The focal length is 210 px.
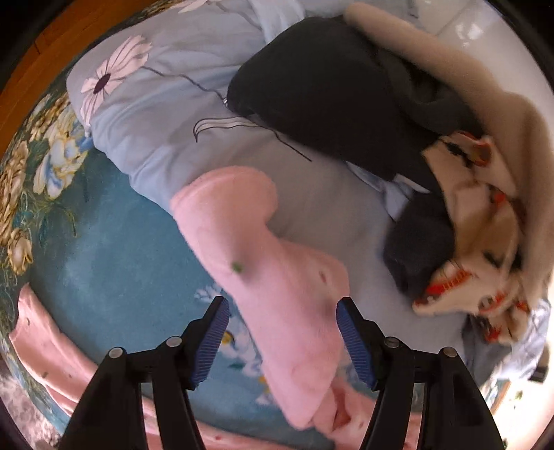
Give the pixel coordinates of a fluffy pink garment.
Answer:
[263, 263]

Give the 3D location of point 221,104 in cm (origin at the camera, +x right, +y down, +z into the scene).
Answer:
(-5.8, -13.6, 17.9)

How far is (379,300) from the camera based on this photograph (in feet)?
0.687

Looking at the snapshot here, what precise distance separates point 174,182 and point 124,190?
10.2cm

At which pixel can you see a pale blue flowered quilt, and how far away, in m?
[156, 104], 0.159 m

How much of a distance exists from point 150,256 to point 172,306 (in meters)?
0.058

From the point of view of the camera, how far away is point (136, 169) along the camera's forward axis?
164 millimetres

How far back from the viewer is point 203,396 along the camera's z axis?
0.200 metres

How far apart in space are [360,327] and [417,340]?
8.96 inches

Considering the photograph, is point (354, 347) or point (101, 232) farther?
point (101, 232)

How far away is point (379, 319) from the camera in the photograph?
210mm

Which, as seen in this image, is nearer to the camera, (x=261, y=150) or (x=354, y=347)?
(x=354, y=347)

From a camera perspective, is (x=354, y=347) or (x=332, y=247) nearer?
(x=354, y=347)

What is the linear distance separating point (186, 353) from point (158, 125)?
19.4cm

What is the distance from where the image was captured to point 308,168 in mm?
196

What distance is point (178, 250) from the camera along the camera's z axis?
0.675 ft

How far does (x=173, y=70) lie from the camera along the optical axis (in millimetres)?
153

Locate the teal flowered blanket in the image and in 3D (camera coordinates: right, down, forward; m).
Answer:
(114, 242), at (-0.188, 0.004, 0.192)

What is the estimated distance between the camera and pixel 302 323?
123 millimetres

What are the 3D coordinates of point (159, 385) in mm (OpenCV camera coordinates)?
(-37, 45, 47)
